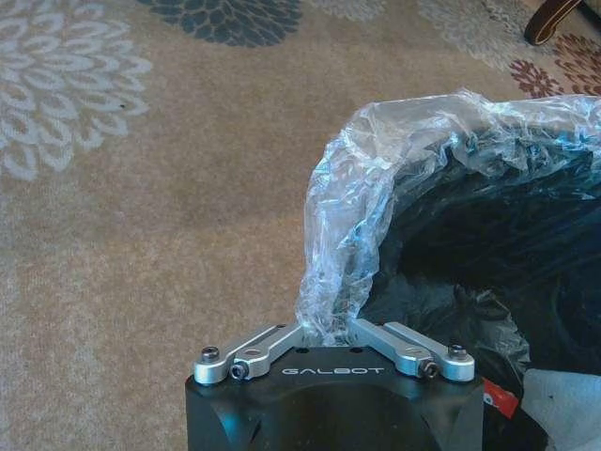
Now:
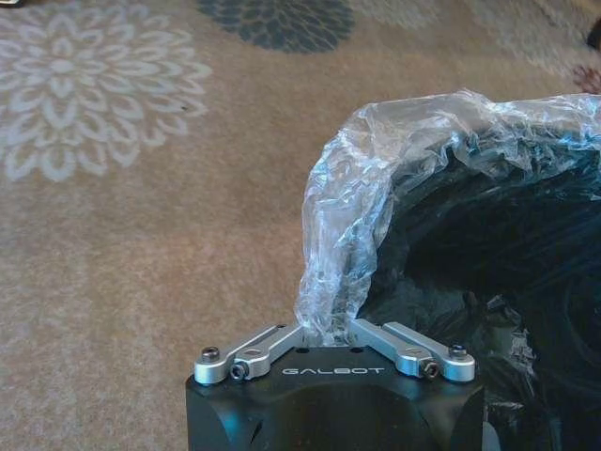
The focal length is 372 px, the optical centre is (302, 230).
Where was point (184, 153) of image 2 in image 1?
[124, 154]
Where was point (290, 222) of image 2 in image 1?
[237, 223]
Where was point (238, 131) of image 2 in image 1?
[181, 129]
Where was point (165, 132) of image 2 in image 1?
[102, 133]
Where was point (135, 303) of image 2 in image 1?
[74, 315]
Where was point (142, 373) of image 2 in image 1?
[83, 388]
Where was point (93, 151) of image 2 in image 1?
[21, 155]
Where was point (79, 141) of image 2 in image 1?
[4, 144]
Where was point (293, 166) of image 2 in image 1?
[239, 165]
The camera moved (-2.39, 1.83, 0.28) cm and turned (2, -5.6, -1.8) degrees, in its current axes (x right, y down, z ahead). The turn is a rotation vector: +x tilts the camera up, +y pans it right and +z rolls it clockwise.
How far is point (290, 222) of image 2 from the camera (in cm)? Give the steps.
Same point in image 1: (237, 223)
Lens distortion: small
Corrected for the turn = (237, 223) rotated by (-2, 5.6, 1.8) degrees = (274, 235)
Parallax in x = 274 − 290 = -16 px
Pixels from centre = 274 − 302 = -28 px
Depth = (focal length × move right − pixels from centre × move ahead) ÷ parallax = (372 × (-2.39) − (-28) × 0.28) ÷ (-16) = (-889.08 − (-7.84)) ÷ (-16) = -881.24 ÷ (-16) = 55.1 cm
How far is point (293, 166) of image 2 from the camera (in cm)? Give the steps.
Same point in image 1: (239, 165)
Lens distortion: small
Corrected for the turn = (239, 165) rotated by (-2, 5.6, 1.8) degrees = (278, 178)
Parallax in x = 278 − 293 = -15 px
Pixels from centre = 278 − 302 = -24 px
Depth = (focal length × move right − pixels from centre × move ahead) ÷ parallax = (372 × (-2.39) − (-24) × 0.28) ÷ (-15) = (-889.08 − (-6.72)) ÷ (-15) = -882.36 ÷ (-15) = 58.8 cm
